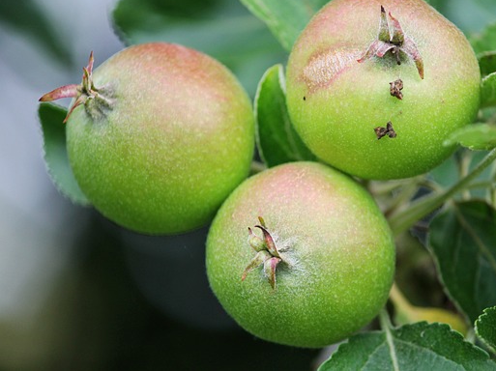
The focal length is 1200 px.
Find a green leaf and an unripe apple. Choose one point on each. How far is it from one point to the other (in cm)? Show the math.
Green leaf: pixel (199, 21), depth ≈ 31.3 cm
Unripe apple: pixel (158, 137), depth ≈ 21.4 cm
Gap in the image plane ≈ 3.3 cm
Depth gap = 31.3 − 21.4 = 9.9 cm
Straight-line distance = √(gap in the image plane² + depth gap²) = √(3.3² + 9.9²) = 10.4 cm
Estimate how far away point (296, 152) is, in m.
0.237
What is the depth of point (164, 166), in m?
0.215
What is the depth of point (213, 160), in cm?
22.0
